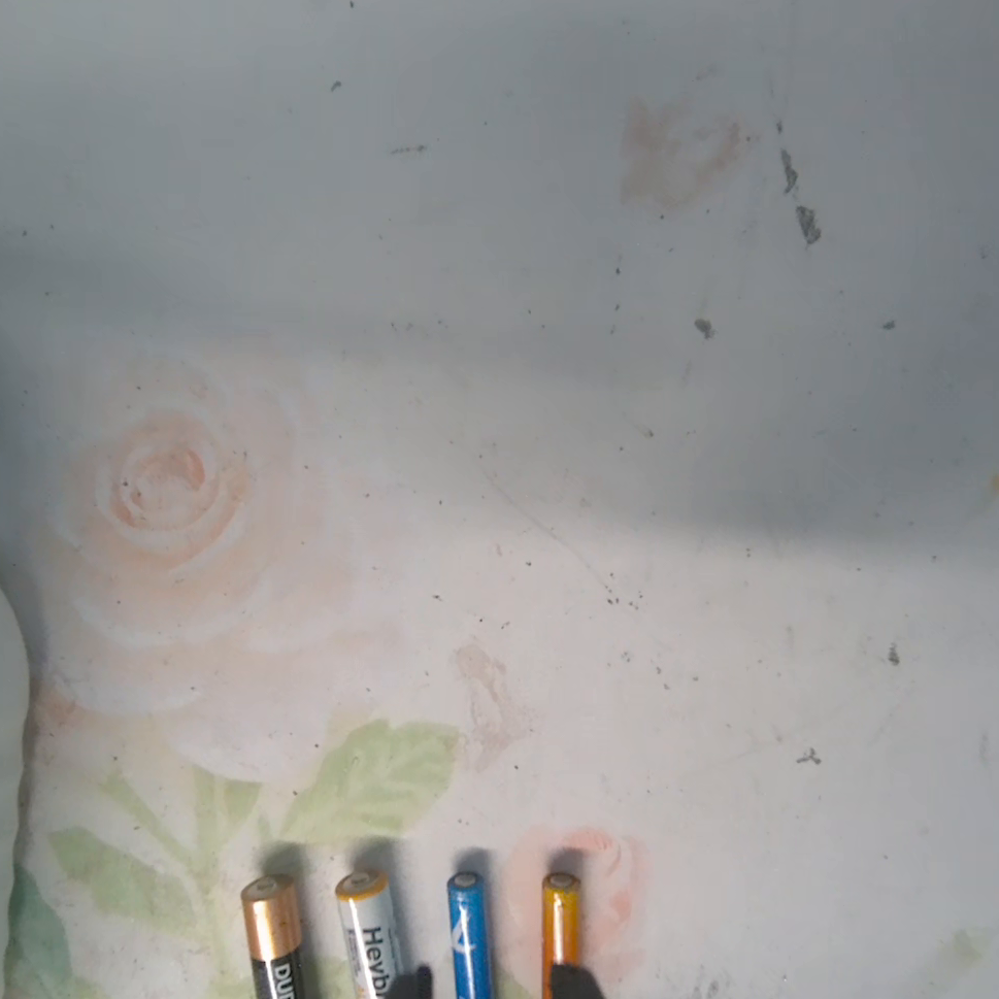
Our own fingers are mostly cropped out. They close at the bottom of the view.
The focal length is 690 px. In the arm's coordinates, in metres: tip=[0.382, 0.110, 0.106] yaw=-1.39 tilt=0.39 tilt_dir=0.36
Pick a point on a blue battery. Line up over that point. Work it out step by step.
Blue battery: at (468, 887)
Going straight down, the gripper lands at: (499, 766)
Gap right in the picture ≈ -0.008 m
Gap up in the picture ≈ -0.028 m
Picture right, in the arm's axes = (cos(yaw), sin(yaw)) = (cos(-1.39), sin(-1.39)) = (0.180, -0.984)
Picture up, in the arm's axes = (-sin(yaw), cos(yaw)) = (0.984, 0.180)
Move = gap right * picture right + gap up * picture up = -0.008 * (0.180, -0.984) + (-0.028) * (0.984, 0.180) = (-0.029, 0.003) m
Goal = tip + move = (0.382, 0.110) + (-0.029, 0.003) = (0.353, 0.113) m
Length of the move = sqrt((-0.029)^2 + 0.003^2) = 0.029 m
Lined up already (within 0.02 m)? 0.029 >= 0.02, so no
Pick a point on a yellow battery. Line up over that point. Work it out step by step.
Yellow battery: at (558, 887)
Going straight down, the gripper lands at: (499, 766)
Gap right in the picture ≈ 0.016 m
Gap up in the picture ≈ -0.028 m
Picture right, in the arm's axes = (cos(yaw), sin(yaw)) = (cos(-1.39), sin(-1.39)) = (0.180, -0.984)
Picture up, in the arm's axes = (-sin(yaw), cos(yaw)) = (0.984, 0.180)
Move = gap right * picture right + gap up * picture up = 0.016 * (0.180, -0.984) + (-0.028) * (0.984, 0.180) = (-0.025, -0.021) m
Goal = tip + move = (0.382, 0.110) + (-0.025, -0.021) = (0.357, 0.089) m
Length of the move = sqrt((-0.025)^2 + (-0.021)^2) = 0.033 m
Lined up already (within 0.02 m)? 0.033 >= 0.02, so no
